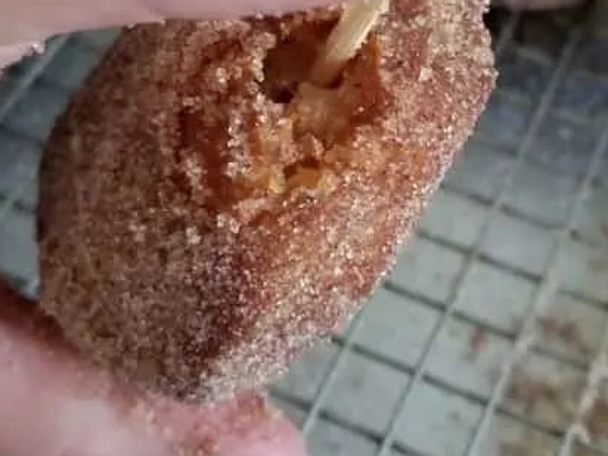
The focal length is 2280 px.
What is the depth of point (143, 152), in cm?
27.8
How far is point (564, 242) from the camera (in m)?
0.357
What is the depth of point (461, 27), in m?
0.279
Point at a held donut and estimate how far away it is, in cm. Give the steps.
Location: (251, 183)
Edges: (61, 325), (481, 11)
Apparent span = √((481 - 61)² + (325 - 11)²) = 524 px
Real span ≈ 6.3 cm
Depth = focal length · real span / apparent span = 2280 · 6.3 / 524 = 27.4 cm
